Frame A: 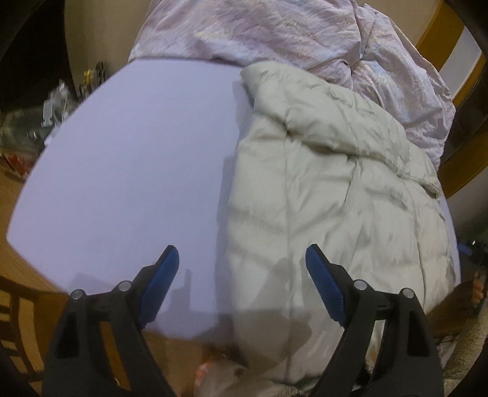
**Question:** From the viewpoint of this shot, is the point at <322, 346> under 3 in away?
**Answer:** no

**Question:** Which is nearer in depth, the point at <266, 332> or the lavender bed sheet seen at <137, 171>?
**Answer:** point at <266, 332>

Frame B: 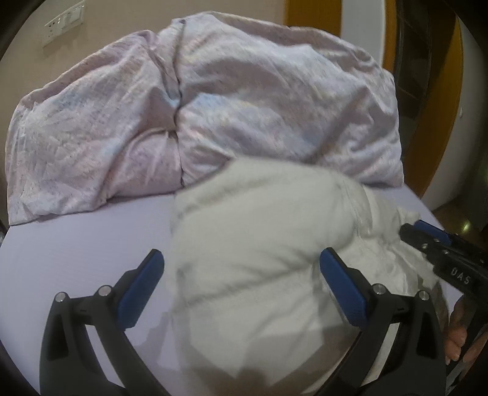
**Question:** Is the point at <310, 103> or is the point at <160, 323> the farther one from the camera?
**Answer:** point at <310, 103>

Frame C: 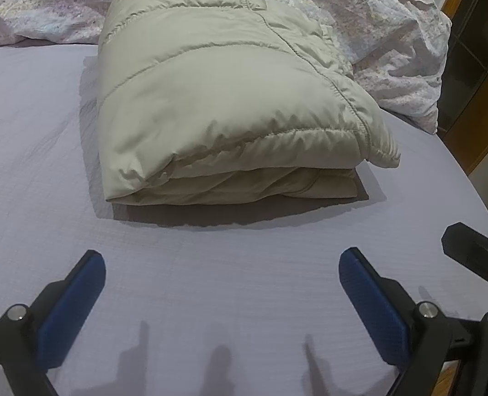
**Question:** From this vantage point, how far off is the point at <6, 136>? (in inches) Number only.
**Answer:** 8

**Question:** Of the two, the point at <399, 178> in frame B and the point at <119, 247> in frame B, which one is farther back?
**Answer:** point at <399, 178> in frame B

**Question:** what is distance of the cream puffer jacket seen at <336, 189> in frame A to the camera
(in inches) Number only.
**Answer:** 7

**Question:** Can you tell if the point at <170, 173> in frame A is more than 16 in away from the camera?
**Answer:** no

